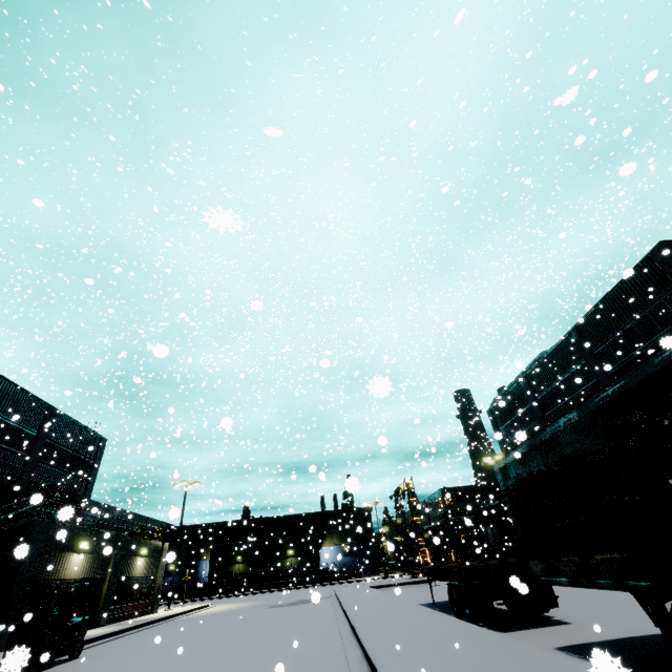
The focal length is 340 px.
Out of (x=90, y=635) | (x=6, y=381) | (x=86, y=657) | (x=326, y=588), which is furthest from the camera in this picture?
(x=326, y=588)

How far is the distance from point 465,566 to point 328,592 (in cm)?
2638

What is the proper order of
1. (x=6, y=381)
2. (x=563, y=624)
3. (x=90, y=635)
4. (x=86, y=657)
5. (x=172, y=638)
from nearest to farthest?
(x=563, y=624) < (x=86, y=657) < (x=172, y=638) < (x=90, y=635) < (x=6, y=381)

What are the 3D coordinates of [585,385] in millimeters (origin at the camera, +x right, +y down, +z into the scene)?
(18856, 3771, 25406)

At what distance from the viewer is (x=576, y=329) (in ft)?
83.6

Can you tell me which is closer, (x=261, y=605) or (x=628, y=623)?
(x=628, y=623)

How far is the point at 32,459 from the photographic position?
84.6ft

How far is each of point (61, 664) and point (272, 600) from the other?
2350 cm

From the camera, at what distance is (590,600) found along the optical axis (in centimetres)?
1192

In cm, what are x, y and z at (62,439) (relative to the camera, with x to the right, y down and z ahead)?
(-2386, 902, 2931)

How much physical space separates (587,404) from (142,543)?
31.8 meters

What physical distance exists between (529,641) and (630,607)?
14.8ft

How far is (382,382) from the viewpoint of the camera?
2496mm

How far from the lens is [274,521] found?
62.3m

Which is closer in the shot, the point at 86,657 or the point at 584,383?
the point at 86,657

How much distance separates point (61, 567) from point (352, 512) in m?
53.3

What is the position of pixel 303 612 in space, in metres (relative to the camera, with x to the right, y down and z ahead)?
(-1.72, 14.86, 18.05)

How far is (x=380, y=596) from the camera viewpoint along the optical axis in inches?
725

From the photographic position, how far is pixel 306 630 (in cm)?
1237

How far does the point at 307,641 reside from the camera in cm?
1043

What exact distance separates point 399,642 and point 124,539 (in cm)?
2397

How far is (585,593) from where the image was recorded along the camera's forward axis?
12609mm

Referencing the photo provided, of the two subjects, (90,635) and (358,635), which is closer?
(358,635)
